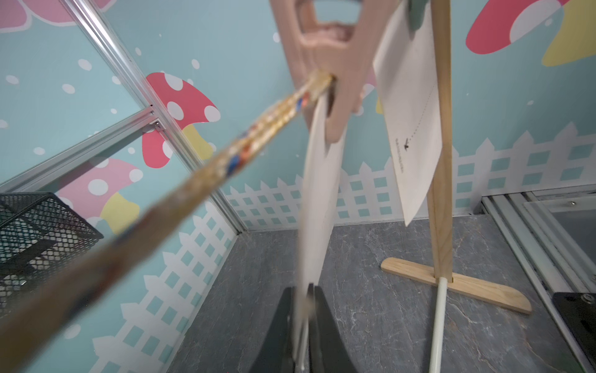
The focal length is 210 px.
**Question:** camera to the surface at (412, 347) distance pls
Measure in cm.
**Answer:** about 34 centimeters

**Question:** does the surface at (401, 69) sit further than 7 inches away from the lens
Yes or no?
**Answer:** no

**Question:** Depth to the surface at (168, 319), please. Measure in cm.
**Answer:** about 52 centimeters

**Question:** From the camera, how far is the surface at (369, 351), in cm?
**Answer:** about 36 centimeters

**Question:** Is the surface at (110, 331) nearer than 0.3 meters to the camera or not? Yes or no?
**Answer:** no

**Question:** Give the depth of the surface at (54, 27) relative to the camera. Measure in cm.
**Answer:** about 41 centimeters

